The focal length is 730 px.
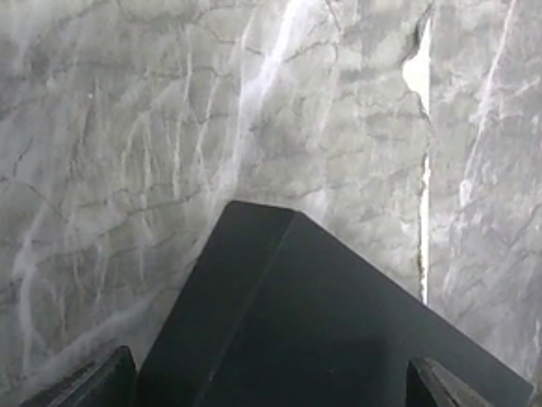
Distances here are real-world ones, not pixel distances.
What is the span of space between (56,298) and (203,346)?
0.030 meters

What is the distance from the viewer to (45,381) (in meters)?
0.143

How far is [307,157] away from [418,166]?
0.038 m

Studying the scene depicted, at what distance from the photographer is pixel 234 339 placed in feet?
0.446

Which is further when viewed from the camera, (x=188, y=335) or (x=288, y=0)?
(x=288, y=0)

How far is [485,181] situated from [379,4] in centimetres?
6.2

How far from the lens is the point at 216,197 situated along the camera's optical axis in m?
0.162

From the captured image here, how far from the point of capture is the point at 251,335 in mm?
138

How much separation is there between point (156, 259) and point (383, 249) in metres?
0.066

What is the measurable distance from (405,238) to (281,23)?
0.066 metres

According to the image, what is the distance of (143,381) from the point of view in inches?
5.90

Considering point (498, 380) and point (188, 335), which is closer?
point (188, 335)

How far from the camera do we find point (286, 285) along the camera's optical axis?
0.466 ft

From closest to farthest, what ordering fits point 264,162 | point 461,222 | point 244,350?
point 244,350 < point 264,162 < point 461,222

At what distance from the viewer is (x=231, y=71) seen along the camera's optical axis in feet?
0.531

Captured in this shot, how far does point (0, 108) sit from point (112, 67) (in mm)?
23

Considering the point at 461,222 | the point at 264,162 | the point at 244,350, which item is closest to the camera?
the point at 244,350

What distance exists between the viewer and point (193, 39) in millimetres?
156

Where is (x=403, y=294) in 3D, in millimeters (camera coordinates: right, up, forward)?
(30, -20, 161)

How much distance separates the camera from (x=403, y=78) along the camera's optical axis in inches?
7.52

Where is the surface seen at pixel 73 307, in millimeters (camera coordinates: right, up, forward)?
(-39, -21, 145)

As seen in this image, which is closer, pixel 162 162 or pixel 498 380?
pixel 162 162

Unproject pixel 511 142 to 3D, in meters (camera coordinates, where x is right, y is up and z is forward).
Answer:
(0.072, 0.018, 0.218)
